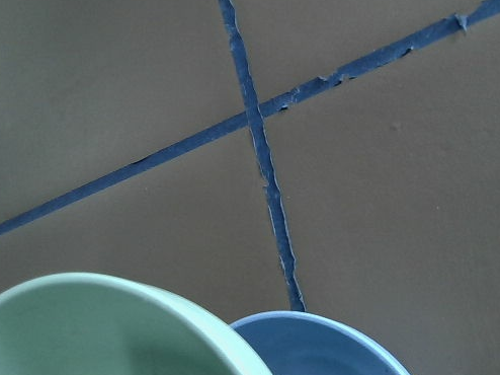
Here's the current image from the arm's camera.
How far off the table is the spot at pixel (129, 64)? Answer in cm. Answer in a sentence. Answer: The spot at pixel (129, 64) is 0.0 centimetres above the table.
